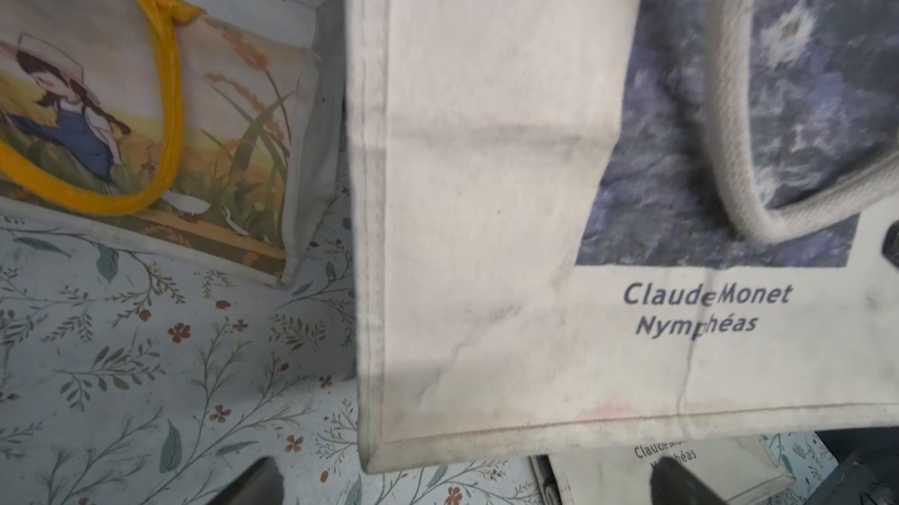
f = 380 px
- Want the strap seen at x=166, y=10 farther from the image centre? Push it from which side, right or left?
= right
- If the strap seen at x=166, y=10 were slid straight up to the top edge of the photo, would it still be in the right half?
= no
